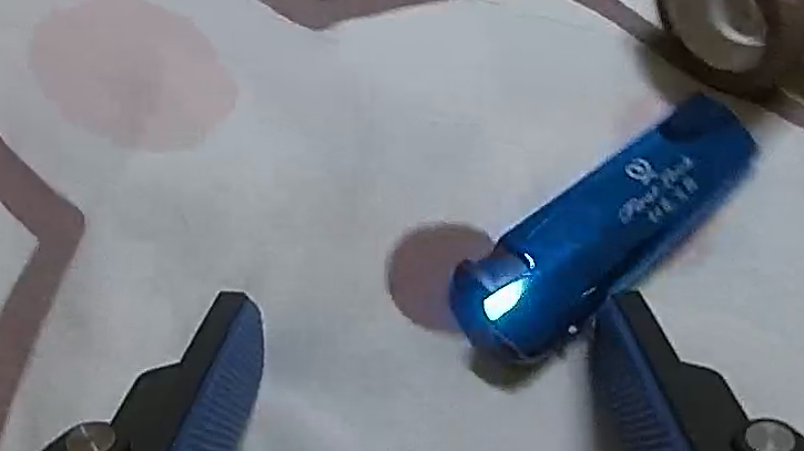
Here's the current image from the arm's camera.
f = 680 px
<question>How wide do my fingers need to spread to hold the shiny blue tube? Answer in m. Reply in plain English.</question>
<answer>roughly 0.022 metres</answer>
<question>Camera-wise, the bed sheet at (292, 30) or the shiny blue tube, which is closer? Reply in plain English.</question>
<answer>That would be the shiny blue tube.</answer>
